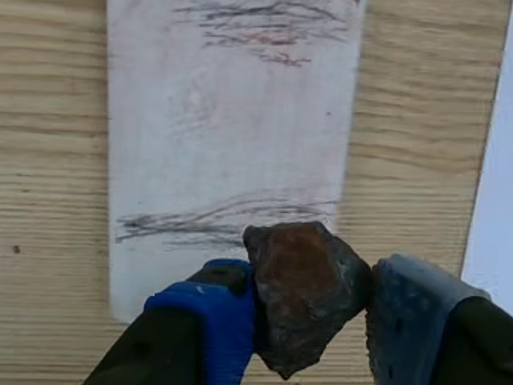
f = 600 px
At what distance from the camera does the dark reddish-brown mineral appear? Answer in a sentence. The estimated depth of the dark reddish-brown mineral from the camera is 12.4 centimetres.
Estimate the dark reddish-brown mineral's real width, not how big it looks in the image. Answer in a sentence. The width of the dark reddish-brown mineral is 2.4 centimetres.
